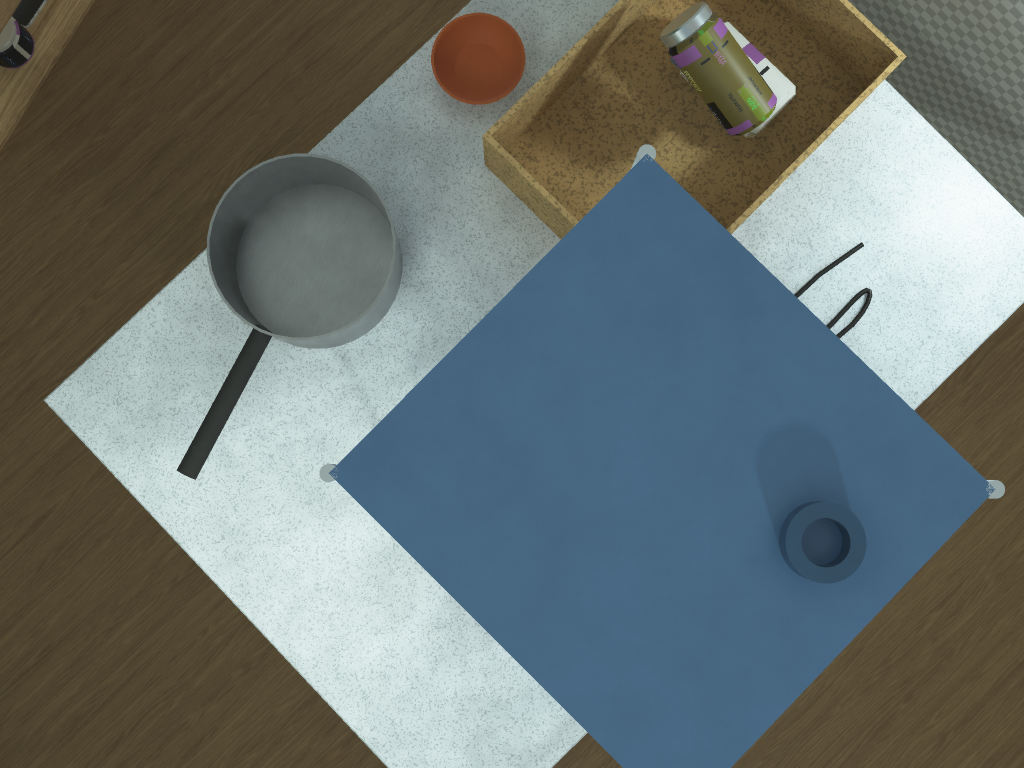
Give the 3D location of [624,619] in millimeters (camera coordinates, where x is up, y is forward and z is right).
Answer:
(-156, 793, 75)

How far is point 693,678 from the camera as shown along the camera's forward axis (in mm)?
790

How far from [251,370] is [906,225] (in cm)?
76.0

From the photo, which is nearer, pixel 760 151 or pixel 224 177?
pixel 760 151

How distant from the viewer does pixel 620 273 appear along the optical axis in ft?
2.656

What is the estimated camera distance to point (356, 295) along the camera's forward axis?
136.8 cm

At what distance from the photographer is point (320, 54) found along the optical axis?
7.675 feet

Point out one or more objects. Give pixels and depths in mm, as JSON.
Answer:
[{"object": "jar", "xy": [719, 69], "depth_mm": 1238}, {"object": "pot", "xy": [296, 267], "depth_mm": 1371}]

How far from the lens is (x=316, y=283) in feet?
4.492

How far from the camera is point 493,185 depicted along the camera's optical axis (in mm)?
1383

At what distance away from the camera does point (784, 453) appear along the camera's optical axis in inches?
31.53

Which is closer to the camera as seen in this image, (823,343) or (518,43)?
(823,343)

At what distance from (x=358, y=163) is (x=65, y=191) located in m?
1.166

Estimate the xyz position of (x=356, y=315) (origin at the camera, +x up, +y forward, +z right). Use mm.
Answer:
(78, 1367, -178)

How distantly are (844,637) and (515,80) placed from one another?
79.9cm

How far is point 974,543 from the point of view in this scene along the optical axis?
2.275m

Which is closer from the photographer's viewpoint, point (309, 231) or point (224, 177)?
point (309, 231)

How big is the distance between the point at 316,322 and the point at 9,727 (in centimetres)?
134.2
